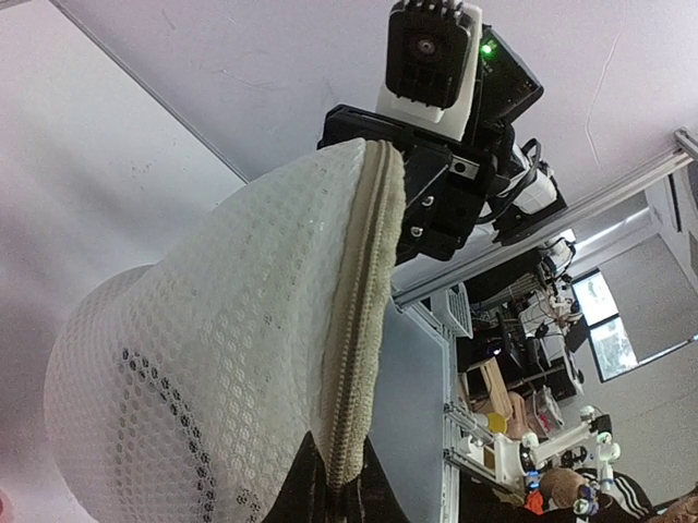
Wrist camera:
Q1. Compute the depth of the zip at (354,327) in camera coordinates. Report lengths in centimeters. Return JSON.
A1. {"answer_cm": 8.0}

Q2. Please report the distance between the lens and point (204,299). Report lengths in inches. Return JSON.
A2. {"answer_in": 4.5}

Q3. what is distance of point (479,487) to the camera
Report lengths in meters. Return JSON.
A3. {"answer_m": 0.846}

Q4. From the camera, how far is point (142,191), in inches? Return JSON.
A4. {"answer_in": 18.5}

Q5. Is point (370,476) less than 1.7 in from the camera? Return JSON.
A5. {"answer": false}

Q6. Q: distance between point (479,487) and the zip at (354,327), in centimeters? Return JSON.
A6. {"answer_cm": 106.2}

